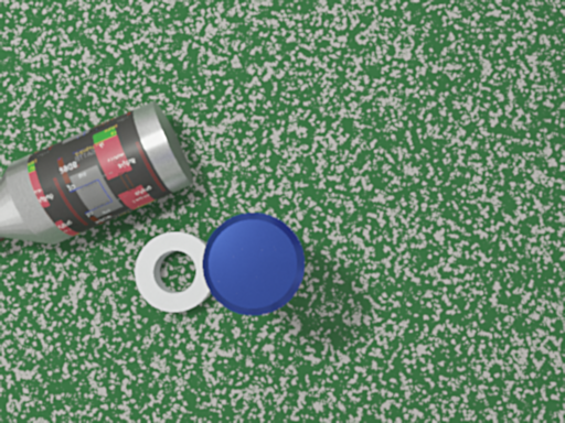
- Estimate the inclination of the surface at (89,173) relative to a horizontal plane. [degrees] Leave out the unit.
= 11
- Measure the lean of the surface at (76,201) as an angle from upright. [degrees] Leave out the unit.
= 56
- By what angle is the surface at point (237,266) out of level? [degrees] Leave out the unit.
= 0
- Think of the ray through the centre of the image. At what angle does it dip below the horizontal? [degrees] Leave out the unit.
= 85
